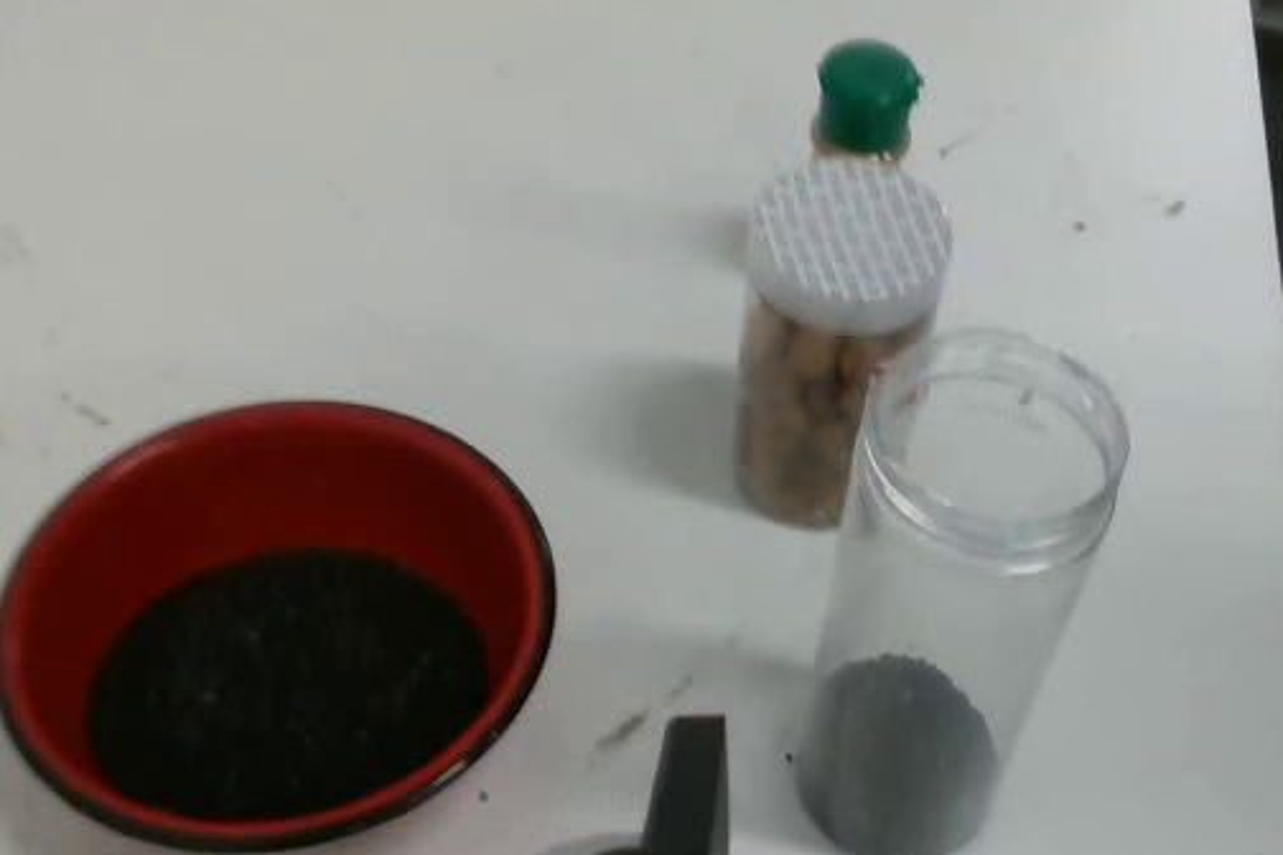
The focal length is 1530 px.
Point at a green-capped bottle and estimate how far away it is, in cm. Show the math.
Location: (866, 85)
Edges: (820, 96), (920, 96)
Size in pixels = 920 - 820 = 100 px
Real size ≈ 3.5 cm
Distance = focal length * real size / size in pixels = 1530 * 3.5 / 100 = 53.5 cm
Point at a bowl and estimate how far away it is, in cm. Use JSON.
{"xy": [154, 464], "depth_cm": 47.7}
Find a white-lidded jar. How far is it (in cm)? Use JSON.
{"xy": [838, 311], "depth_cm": 46.7}
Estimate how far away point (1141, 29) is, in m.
0.749
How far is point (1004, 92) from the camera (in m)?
0.710
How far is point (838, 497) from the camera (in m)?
0.541
